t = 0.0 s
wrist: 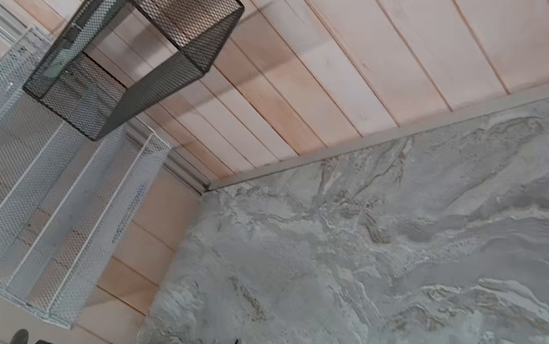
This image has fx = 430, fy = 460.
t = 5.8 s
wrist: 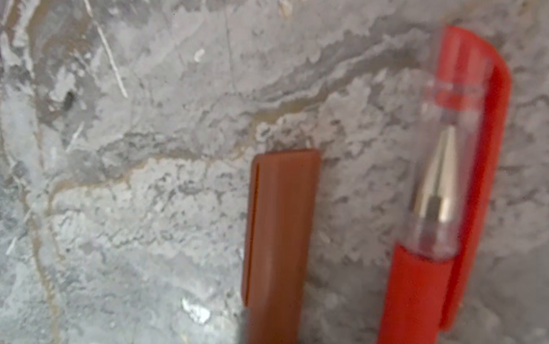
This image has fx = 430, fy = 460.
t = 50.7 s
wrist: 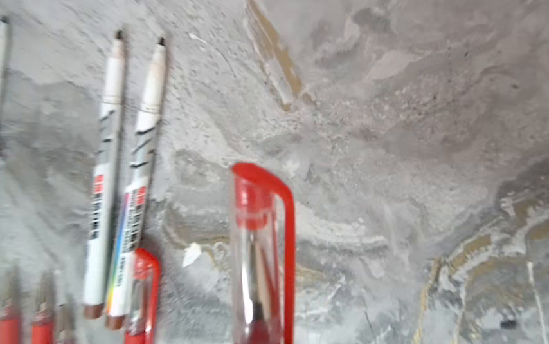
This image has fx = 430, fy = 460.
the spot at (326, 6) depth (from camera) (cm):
17.5
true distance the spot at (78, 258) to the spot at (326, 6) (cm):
18.0
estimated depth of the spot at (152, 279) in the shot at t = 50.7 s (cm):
21.3
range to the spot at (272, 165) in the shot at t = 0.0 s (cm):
80.4
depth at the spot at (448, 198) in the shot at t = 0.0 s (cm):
47.6
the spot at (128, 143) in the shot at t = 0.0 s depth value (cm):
80.0
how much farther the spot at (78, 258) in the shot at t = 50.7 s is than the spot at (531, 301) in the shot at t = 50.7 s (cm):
8.4
